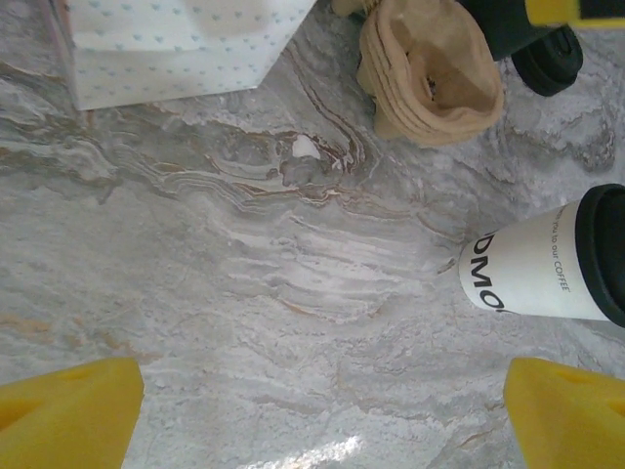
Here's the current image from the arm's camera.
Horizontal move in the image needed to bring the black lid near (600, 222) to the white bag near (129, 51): left.
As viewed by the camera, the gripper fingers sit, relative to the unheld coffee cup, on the left.
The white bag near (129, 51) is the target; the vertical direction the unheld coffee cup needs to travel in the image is up.
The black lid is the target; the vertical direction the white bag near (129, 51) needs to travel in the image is down.
